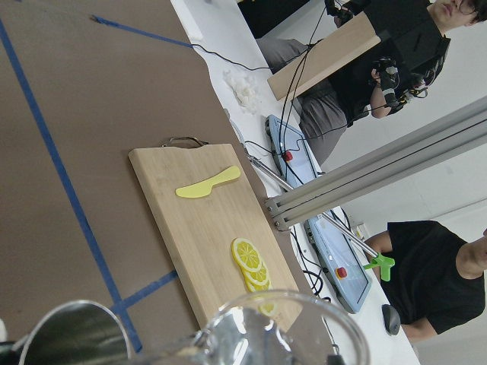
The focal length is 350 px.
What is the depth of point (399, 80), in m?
1.171
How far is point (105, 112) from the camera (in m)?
0.478
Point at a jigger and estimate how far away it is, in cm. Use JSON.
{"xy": [72, 334], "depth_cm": 15.8}
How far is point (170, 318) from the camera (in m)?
0.417
